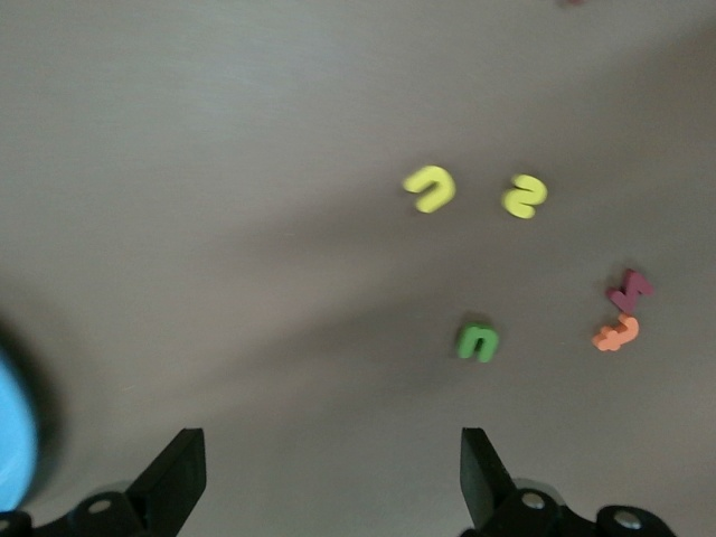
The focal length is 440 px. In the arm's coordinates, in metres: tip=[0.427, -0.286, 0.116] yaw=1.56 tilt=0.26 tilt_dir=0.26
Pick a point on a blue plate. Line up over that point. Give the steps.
Blue plate: at (18, 427)
Where the gripper would land: (331, 306)
Gap right in the image: about -0.196 m
Gap up in the image: about -0.061 m
Image right, in the arm's axes = (cos(yaw), sin(yaw)) = (cos(1.56), sin(1.56)) = (0.011, 1.000)
Image up, in the arm's axes = (-sin(yaw), cos(yaw)) = (-1.000, 0.011)
Move = gap right * image right + gap up * image up = -0.196 * (0.011, 1.000) + (-0.061) * (-1.000, 0.011) = (0.059, -0.197) m
Goal = tip + move = (0.427, -0.286) + (0.059, -0.197) = (0.486, -0.483) m
Distance to move = sqrt(0.059^2 + (-0.197)^2) = 0.206 m
Lined up to begin with (within 0.02 m)? 0.206 >= 0.02, so no
